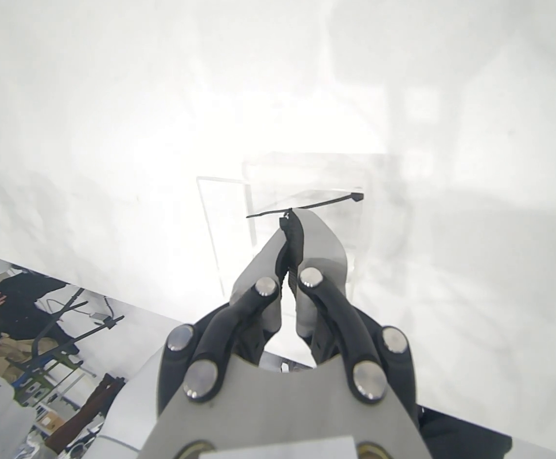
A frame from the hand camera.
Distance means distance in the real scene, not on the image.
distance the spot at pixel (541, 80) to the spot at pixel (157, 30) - 20.0 cm.
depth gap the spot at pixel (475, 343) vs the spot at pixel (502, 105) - 5.7 cm.
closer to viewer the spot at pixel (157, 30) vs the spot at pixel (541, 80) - The spot at pixel (541, 80).
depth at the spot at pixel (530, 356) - 13.5 cm.
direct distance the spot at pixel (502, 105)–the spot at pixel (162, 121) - 20.1 cm.
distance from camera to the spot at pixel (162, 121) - 16.7 cm.
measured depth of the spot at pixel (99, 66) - 16.7 cm.
